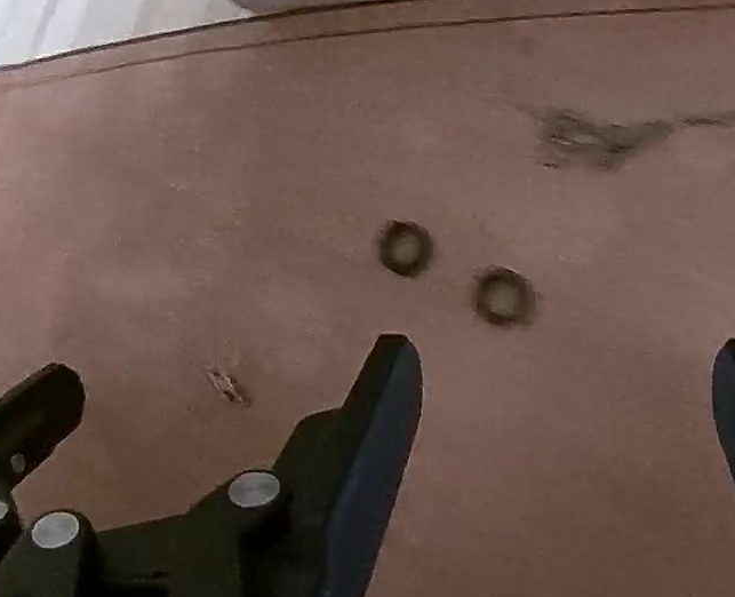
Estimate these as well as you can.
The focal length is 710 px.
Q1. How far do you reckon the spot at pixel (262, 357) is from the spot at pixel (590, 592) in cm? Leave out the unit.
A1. 10.2

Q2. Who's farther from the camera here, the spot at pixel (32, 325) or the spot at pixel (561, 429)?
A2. spot at pixel (32, 325)

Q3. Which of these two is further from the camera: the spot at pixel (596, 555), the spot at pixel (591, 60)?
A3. spot at pixel (591, 60)

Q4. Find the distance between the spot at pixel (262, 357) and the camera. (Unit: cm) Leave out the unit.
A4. 19.2

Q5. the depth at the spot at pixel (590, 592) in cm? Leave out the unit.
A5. 14.1

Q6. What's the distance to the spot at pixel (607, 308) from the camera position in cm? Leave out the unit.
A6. 15.1

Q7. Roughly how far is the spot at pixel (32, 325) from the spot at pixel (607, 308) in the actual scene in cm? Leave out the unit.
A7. 20.4

